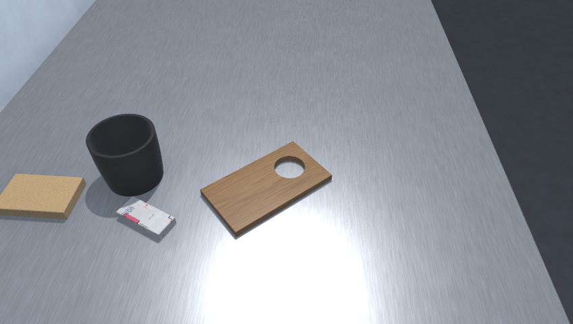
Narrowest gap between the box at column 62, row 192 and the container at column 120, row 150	28 mm
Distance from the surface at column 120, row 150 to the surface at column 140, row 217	132 mm
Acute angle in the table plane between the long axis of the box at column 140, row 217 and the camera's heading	61°
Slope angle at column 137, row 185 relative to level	85°
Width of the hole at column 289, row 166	47 mm
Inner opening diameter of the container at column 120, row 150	83 mm
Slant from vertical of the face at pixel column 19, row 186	90°
